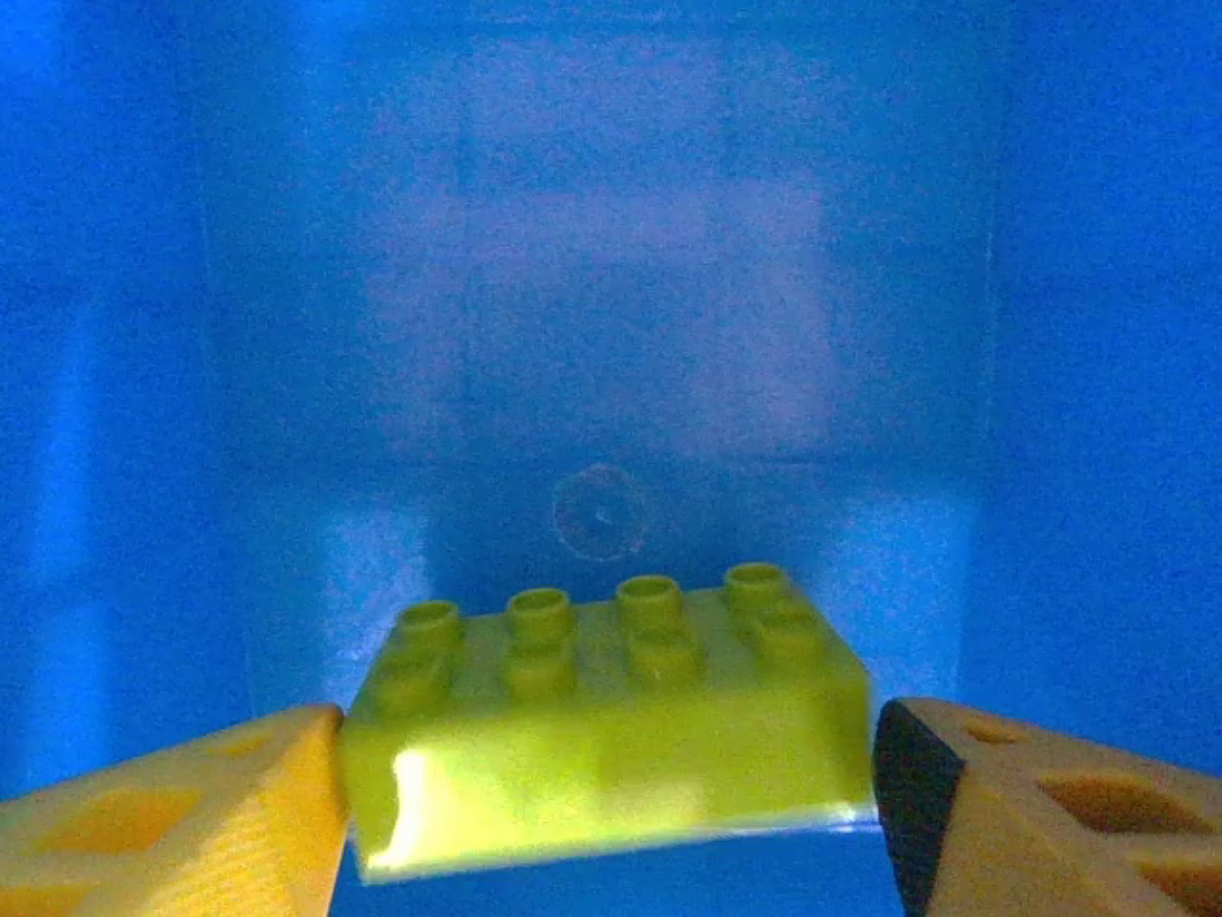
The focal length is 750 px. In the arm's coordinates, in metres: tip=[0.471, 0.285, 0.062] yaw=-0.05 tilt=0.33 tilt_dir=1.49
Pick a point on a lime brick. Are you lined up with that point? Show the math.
Lime brick: at (606, 736)
Spot straight below the gripper: (614, 744)
Offset right in the image ≈ -0.001 m
Offset up in the image ≈ 0.004 m
Image right, in the arm's axes = (cos(yaw), sin(yaw)) = (cos(-0.05), sin(-0.05)) = (0.999, -0.050)
Image up, in the arm's axes = (-sin(yaw), cos(yaw)) = (0.050, 0.999)
Move = offset right × image right + offset up × image up = -0.001 × (0.999, -0.050) + 0.004 × (0.050, 0.999) = (-0.001, 0.004) m
Goal = tip + move = (0.471, 0.285) + (-0.001, 0.004) = (0.470, 0.289) m
Length of the move = √((-0.001)² + 0.004²) = 0.004 m
Lined up (within 0.02 m)? 0.004 < 0.02, so yes
